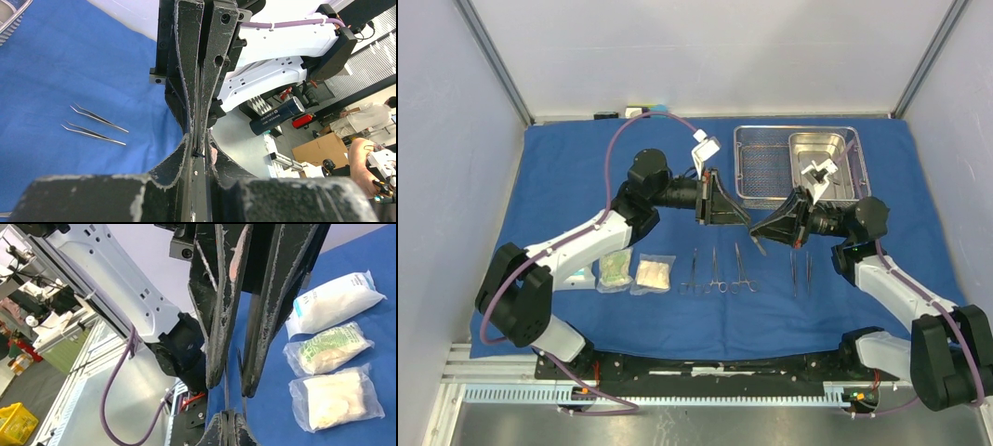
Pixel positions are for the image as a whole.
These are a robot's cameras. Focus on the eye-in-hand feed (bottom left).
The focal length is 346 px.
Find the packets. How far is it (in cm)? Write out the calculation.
Location: (333, 397)
Edges: (292, 408), (375, 390)
Size in pixels = sqrt((375 - 292)^2 + (408 - 390)^2) = 85 px
True size ≈ 10.6 cm
Distance from the camera = focal length * true size / size in pixels = 346 * 10.6 / 85 = 43.1 cm
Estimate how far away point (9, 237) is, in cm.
71.2
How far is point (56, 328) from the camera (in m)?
1.370
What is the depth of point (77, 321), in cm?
138.3
